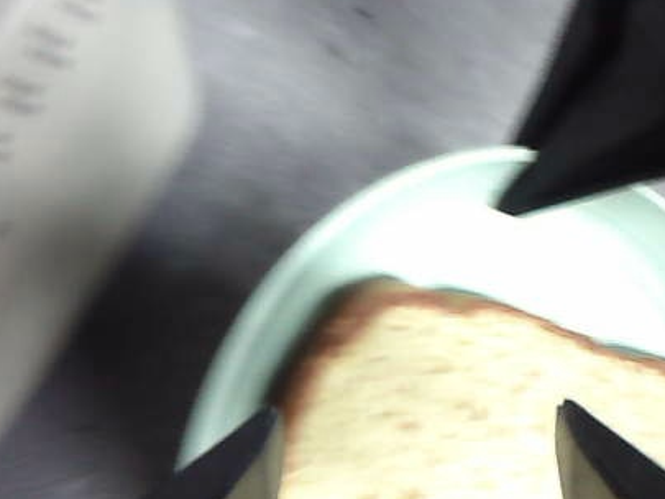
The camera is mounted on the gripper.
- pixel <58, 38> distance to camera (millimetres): 180
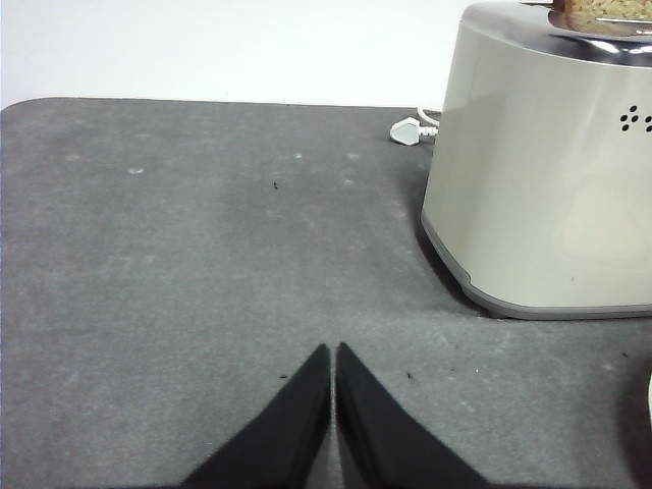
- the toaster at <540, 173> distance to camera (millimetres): 255
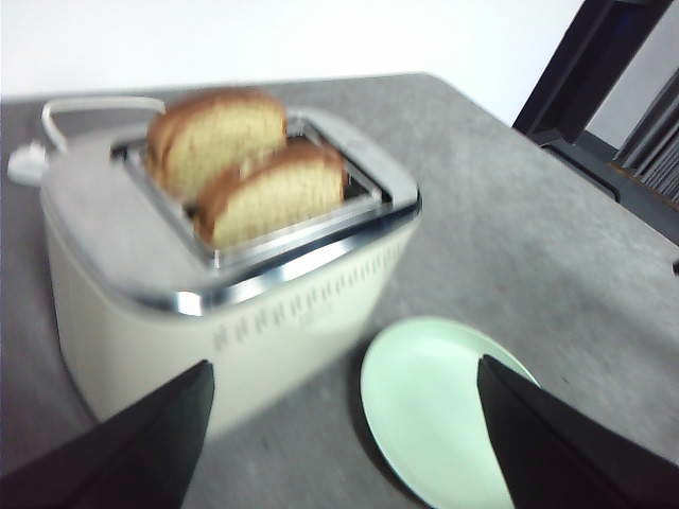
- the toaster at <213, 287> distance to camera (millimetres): 254
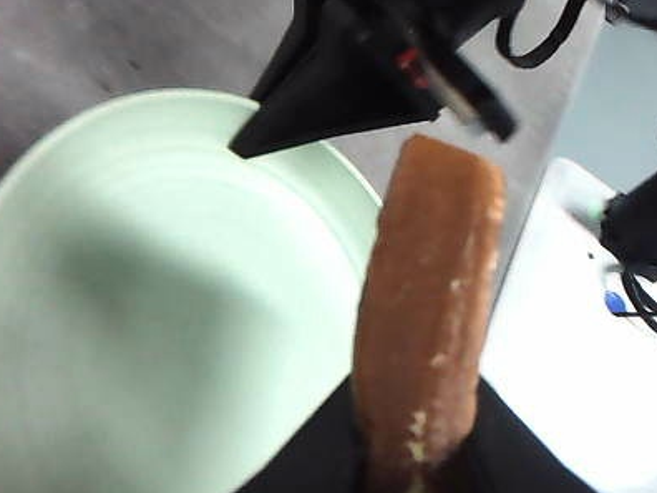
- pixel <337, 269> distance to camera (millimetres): 325
